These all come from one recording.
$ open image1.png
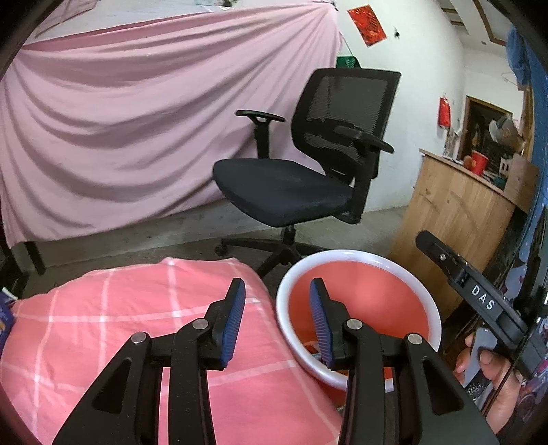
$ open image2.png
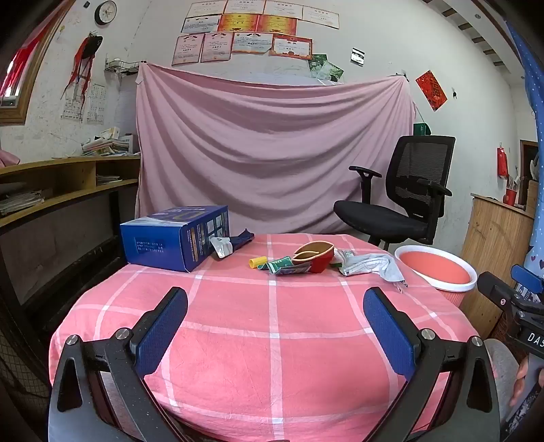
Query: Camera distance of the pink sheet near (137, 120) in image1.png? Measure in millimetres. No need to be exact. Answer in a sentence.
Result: Seen from the camera, the pink sheet near (137, 120) in image1.png lies at a depth of 632mm.
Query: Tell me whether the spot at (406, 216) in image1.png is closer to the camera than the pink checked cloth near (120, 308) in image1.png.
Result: No.
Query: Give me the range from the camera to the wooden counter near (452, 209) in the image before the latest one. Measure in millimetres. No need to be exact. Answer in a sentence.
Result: The camera is separated from the wooden counter near (452, 209) in the image before the latest one by 522mm.
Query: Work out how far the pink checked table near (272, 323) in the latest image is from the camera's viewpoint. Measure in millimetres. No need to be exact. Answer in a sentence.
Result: The range from the camera to the pink checked table near (272, 323) in the latest image is 213mm.
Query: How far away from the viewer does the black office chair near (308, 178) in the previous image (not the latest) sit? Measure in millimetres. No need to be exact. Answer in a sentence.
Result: The black office chair near (308, 178) in the previous image (not the latest) has a depth from the camera of 705mm.
